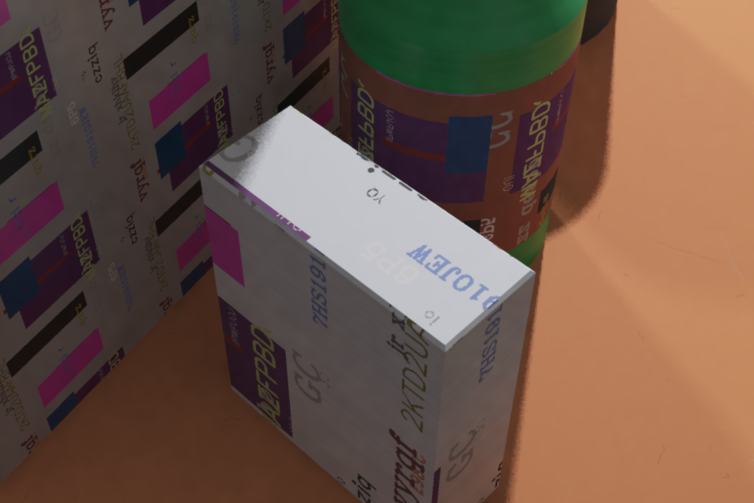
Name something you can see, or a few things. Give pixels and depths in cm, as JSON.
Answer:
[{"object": "box", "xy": [364, 316], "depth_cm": 23.2}]

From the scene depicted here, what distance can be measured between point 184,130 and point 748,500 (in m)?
0.171

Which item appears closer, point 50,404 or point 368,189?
point 368,189

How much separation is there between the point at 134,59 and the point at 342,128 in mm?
71

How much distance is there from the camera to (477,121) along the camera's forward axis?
28.4 cm

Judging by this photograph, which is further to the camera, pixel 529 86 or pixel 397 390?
pixel 529 86

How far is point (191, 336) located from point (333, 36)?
3.85 inches

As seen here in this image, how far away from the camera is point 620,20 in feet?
1.376

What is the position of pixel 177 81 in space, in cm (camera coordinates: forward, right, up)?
(28.4, -4.9, 4.2)

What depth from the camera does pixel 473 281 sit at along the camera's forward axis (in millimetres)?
227

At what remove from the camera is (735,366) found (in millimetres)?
319

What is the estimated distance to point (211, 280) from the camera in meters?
0.338

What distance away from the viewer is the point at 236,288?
0.271 metres

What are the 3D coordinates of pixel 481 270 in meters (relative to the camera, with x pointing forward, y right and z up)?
(0.229, 0.021, -0.004)

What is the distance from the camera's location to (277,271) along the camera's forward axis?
25.0 cm

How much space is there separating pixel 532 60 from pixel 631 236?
96 millimetres

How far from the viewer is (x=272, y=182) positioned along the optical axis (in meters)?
0.244

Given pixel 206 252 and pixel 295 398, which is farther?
pixel 206 252
